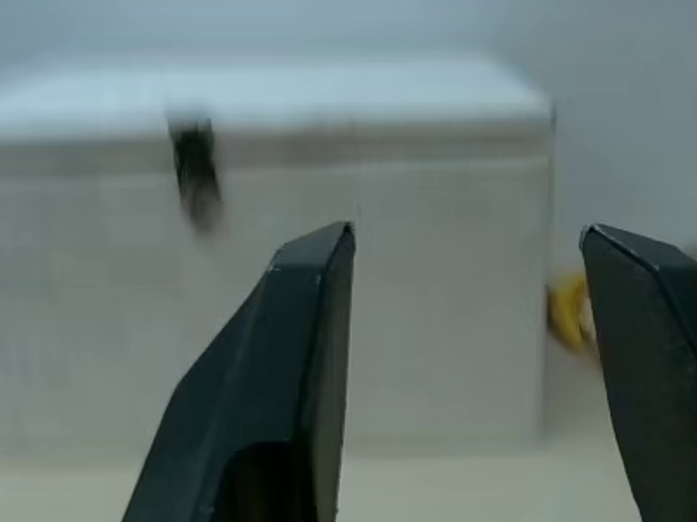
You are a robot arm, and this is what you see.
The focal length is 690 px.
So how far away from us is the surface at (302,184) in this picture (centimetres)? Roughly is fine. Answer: roughly 33 cm
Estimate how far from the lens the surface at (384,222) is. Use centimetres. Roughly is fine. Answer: roughly 34 cm
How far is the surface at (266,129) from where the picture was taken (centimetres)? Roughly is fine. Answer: roughly 32 cm
